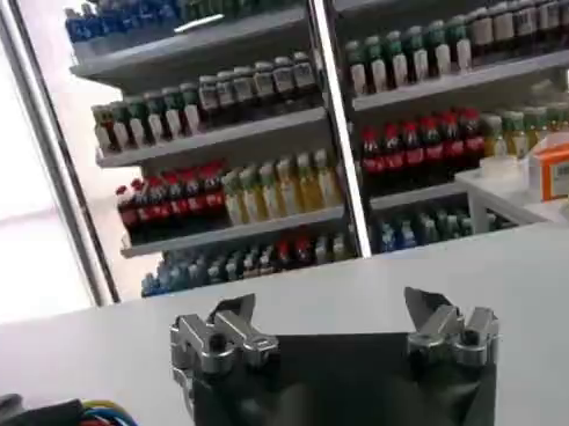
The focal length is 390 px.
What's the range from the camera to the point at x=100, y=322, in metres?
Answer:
0.66 m
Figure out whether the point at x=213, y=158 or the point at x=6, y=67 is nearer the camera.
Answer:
The point at x=213, y=158
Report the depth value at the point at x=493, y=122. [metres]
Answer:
1.27 m
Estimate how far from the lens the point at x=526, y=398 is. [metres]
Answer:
0.28 m
